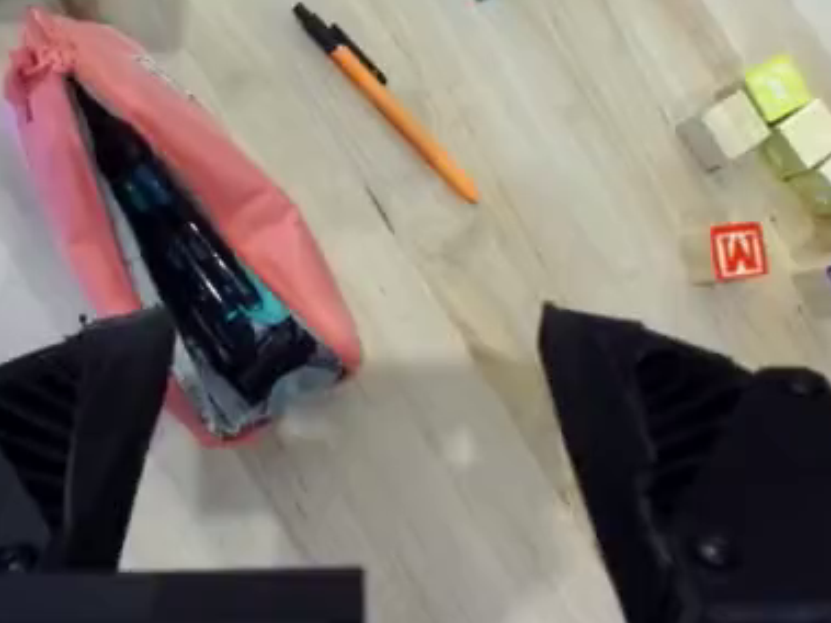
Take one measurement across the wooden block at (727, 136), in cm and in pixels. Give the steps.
Physical span ≈ 3.0 cm
Edge pixels: (711, 108), (738, 156)
Span in pixels = √((738 - 711)² + (156 - 108)²) = 55 px
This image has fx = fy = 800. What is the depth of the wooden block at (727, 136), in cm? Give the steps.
Depth = focal length × physical span / span in pixels = 800 × 3.0 / 55 = 43.6 cm
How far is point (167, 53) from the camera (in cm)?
44.1
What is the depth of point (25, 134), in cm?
38.3
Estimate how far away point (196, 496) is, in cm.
42.6
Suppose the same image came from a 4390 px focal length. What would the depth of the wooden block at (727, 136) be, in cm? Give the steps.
Depth = focal length × physical span / span in pixels = 4390 × 3.0 / 55 = 239.5 cm
